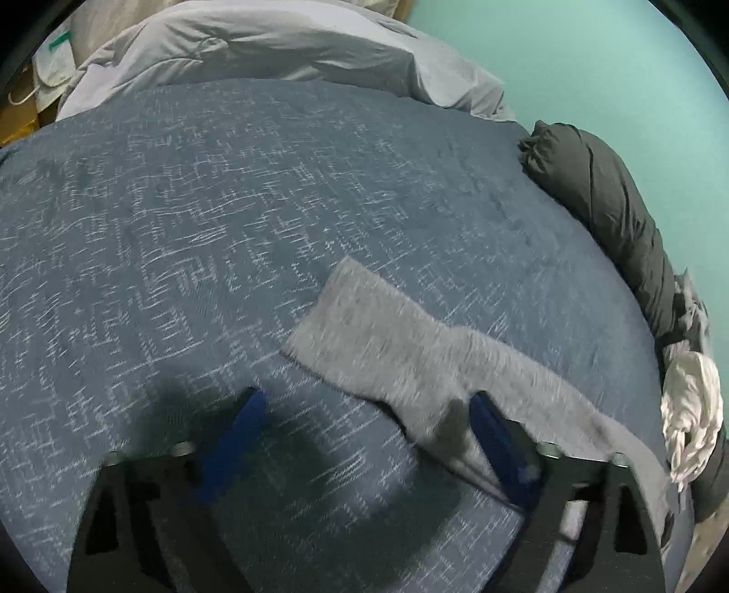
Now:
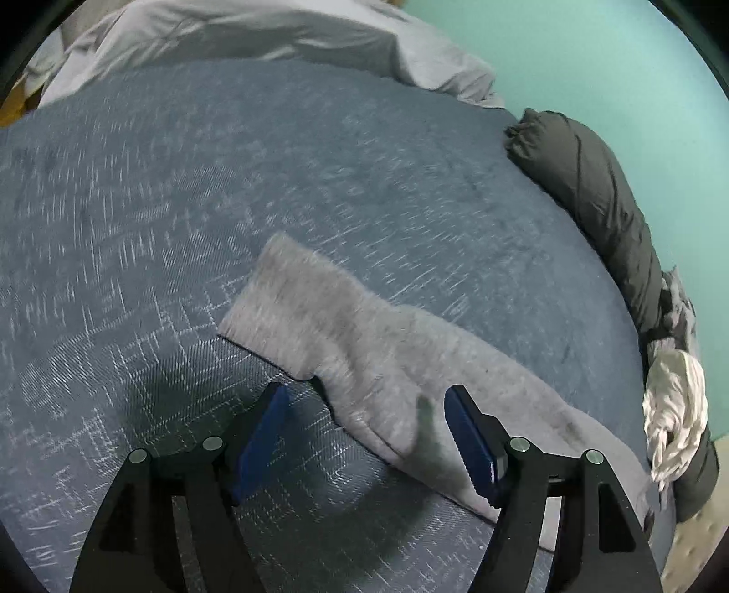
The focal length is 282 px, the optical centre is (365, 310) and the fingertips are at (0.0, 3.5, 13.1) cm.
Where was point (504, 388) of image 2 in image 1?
[545, 398]
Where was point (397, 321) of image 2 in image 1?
[457, 342]
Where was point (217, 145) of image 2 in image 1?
[264, 167]
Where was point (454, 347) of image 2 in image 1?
[504, 363]
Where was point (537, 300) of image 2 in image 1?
[564, 312]
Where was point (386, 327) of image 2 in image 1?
[449, 348]
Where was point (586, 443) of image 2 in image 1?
[612, 446]
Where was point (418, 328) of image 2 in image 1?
[476, 348]
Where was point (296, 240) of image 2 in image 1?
[363, 266]
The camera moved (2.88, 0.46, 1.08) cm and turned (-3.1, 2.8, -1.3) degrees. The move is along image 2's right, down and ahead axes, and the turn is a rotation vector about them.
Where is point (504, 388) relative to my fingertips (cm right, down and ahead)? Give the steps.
In image 1: (545, 398)
Lens distortion: too large to triangulate
Depth by eye ~ 16.0 cm
Right of the camera ~ 8.9 cm
Down from the camera ~ 5.0 cm
Offset = (right, down, depth) - fingertips = (8.9, 5.0, 16.0) - (0.0, 3.5, 13.1) = (8.9, 1.5, 2.9) cm
Between the fingers? no
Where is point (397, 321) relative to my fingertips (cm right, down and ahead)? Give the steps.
In image 1: (457, 342)
Lens distortion: too large to triangulate
Depth by eye ~ 14.0 cm
Right of the camera = (x - centre x) * depth / focal length = (397 - 365) * 14.0 / 282 = 1.6 cm
Down from the camera = (y - centre y) * depth / focal length = (321 - 310) * 14.0 / 282 = 0.5 cm
Offset = (right, down, depth) - fingertips = (1.6, 0.5, 14.0) - (0.0, 3.5, 13.1) = (1.6, -3.0, 0.9) cm
Between the fingers? no
